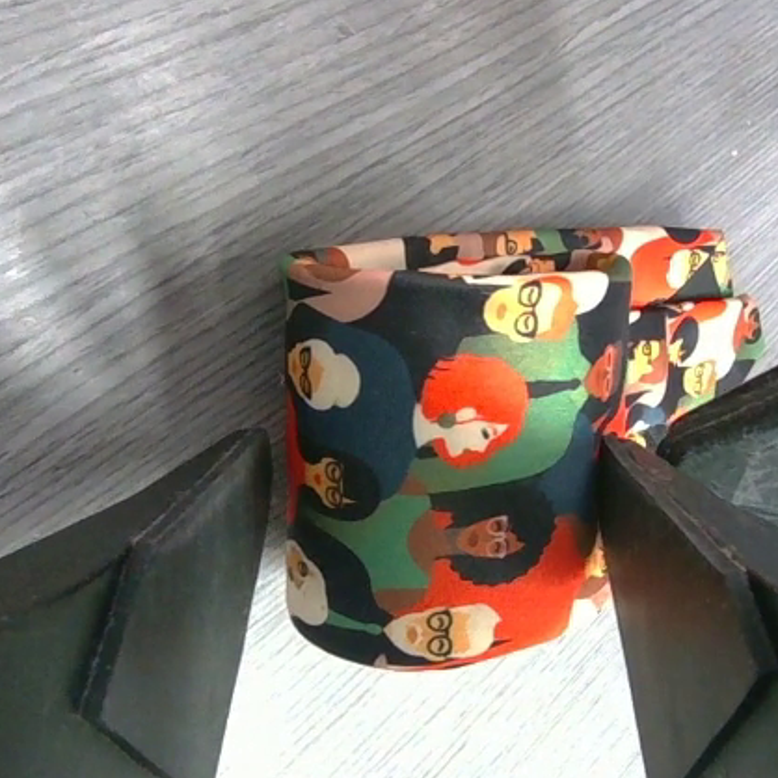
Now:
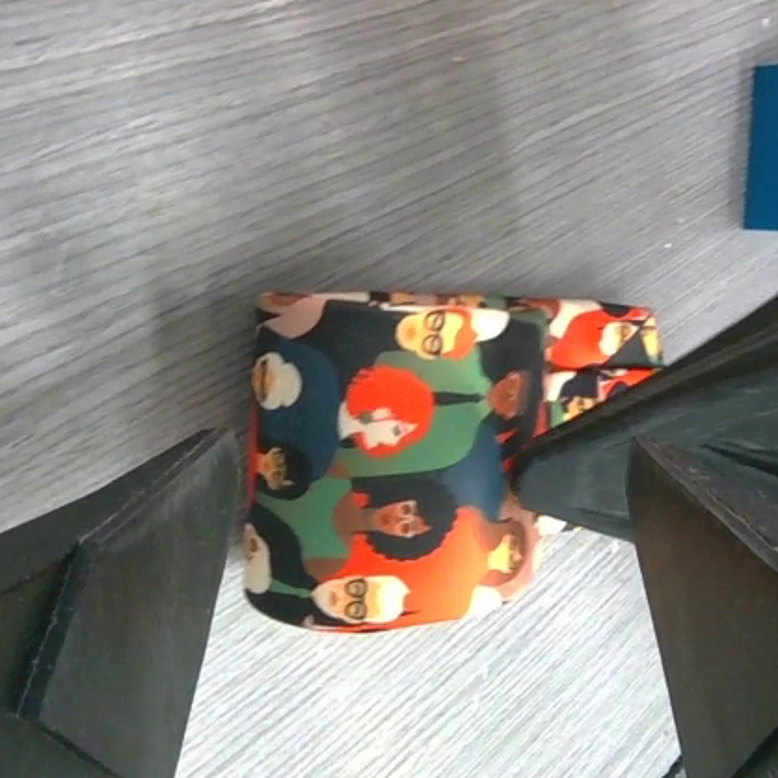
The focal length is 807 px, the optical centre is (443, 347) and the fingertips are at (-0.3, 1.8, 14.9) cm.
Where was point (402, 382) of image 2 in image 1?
[491, 373]
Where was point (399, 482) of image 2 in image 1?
[489, 495]
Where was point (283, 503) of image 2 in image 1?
[343, 525]
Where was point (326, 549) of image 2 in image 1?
[401, 579]
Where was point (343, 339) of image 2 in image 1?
[413, 323]
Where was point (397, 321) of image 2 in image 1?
[484, 297]
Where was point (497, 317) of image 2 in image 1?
[597, 281]
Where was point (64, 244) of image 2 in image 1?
[17, 210]
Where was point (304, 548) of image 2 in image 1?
[372, 577]
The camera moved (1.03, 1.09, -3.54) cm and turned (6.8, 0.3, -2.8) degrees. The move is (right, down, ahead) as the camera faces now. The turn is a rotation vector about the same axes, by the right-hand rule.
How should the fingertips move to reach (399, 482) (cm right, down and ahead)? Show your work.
Match in image 1: (489, 495)
Lens distortion: small
Corrected for the turn = (489, 495) rotated by (-6.8, -0.3, 2.8) degrees = (476, 599)
Disparity in y = 599 - 482 = 117 px
Pixels from centre = 599 - 347 = 252 px
Depth = (focal length * move down - pixels from centre * move ahead) / disparity = (807 * 1.09 - 252 * (-3.54)) / 117 = (879.63 - (-892.08)) / 117 = 1771.71 / 117 = 15.1 cm
Right of the camera = (x - centre x) * depth / focal length = (399 - 443) * 15.1 / 807 = -0.8 cm
Down from the camera = (y - centre y) * depth / focal length = (482 - 347) * 15.1 / 807 = 2.5 cm
From the fingertips = (right, down, depth) - fingertips = (-0.8, 2.5, 15.1) - (-0.3, 1.8, 14.9) = (-0.5, 0.7, 0.2) cm
Would closing now pinch that exact spot? yes
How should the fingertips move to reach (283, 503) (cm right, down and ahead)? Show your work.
Match in image 1: (343, 525)
Lens distortion: small
Corrected for the turn = (343, 525) rotated by (-6.8, -0.3, 2.8) degrees = (324, 623)
Disparity in y = 623 - 503 = 120 px
Pixels from centre = 623 - 347 = 276 px
Depth = (focal length * move down - pixels from centre * move ahead) / disparity = (807 * 1.09 - 276 * (-3.54)) / 120 = (879.63 - (-977.04)) / 120 = 1856.67 / 120 = 15.5 cm
Right of the camera = (x - centre x) * depth / focal length = (283 - 443) * 15.5 / 807 = -3.1 cm
Down from the camera = (y - centre y) * depth / focal length = (503 - 347) * 15.5 / 807 = 3.0 cm
From the fingertips = (right, down, depth) - fingertips = (-3.1, 3.0, 15.5) - (-0.3, 1.8, 14.9) = (-2.8, 1.2, 0.6) cm
Would closing now pinch that exact spot? maybe
